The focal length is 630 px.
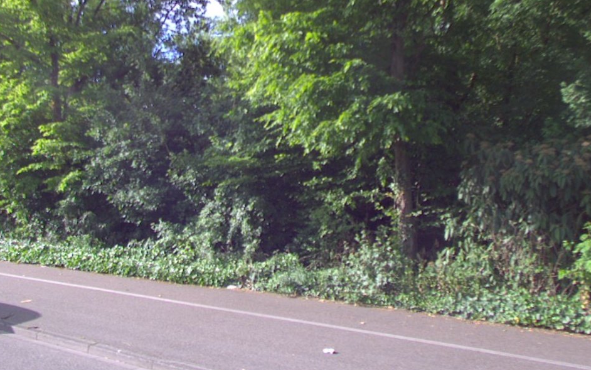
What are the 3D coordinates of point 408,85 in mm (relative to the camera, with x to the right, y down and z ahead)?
(1658, -1448, 9771)

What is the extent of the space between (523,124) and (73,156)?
10.0m

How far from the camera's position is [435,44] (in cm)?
1100

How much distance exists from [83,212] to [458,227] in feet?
27.9

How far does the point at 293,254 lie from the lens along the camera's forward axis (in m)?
12.7

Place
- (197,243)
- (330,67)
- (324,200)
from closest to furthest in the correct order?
(330,67), (324,200), (197,243)

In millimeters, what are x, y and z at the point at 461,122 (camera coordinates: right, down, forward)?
(2593, -968, 10457)

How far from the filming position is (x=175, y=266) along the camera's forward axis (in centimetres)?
1179

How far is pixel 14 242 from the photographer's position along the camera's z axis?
1619 cm

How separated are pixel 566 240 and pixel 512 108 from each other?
5537 mm

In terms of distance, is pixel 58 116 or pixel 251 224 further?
pixel 58 116

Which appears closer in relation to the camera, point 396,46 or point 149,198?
point 396,46

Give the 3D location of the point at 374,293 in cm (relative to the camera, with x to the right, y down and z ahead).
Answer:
(114, 154, 946)

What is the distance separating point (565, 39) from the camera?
12.9 metres

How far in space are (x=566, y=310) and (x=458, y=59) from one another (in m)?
5.04

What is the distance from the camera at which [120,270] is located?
1210 cm

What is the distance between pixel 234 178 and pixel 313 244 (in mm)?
2042

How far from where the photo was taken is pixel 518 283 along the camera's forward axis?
9.47 meters

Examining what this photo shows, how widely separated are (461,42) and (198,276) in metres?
5.94

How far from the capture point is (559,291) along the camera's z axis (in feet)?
30.4

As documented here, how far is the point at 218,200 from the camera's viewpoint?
488 inches

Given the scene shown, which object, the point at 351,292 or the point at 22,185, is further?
the point at 22,185

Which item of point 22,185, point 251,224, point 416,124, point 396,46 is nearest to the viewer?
point 416,124
